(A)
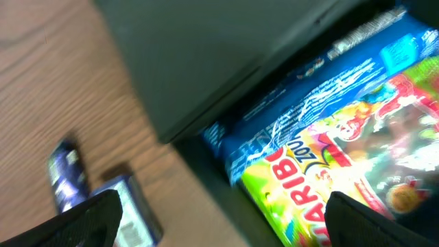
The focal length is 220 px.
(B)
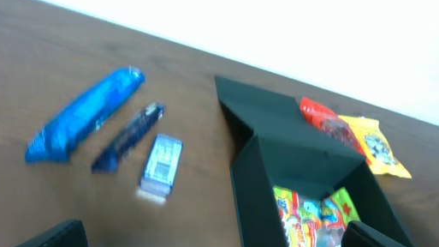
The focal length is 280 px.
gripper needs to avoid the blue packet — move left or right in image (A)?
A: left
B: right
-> A
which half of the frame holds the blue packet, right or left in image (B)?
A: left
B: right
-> A
